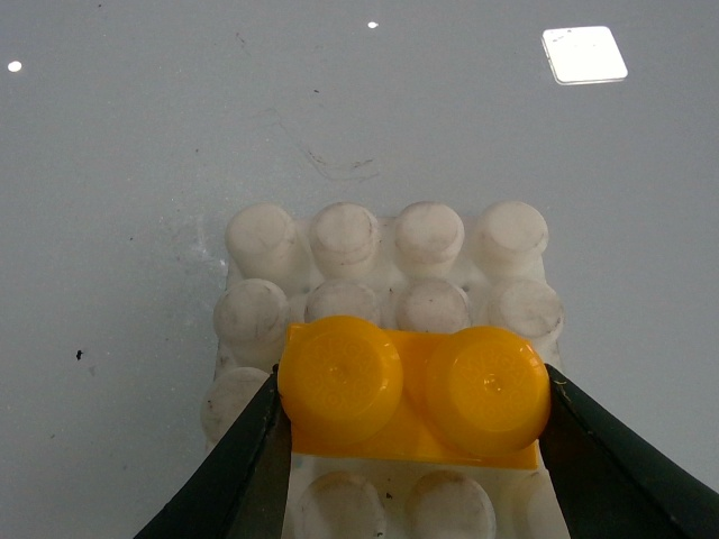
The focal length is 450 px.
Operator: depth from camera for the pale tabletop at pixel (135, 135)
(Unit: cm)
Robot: The distance from the camera to the pale tabletop at pixel (135, 135) is 21.9cm.
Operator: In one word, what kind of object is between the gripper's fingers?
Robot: Block
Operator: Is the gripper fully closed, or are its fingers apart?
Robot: The gripper's fingers are apart, partly open around an object.
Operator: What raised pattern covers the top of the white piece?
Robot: Rows of round studs
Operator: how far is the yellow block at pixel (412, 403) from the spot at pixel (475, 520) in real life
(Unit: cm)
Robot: The distance of the spot at pixel (475, 520) from the yellow block at pixel (412, 403) is about 4.3cm.
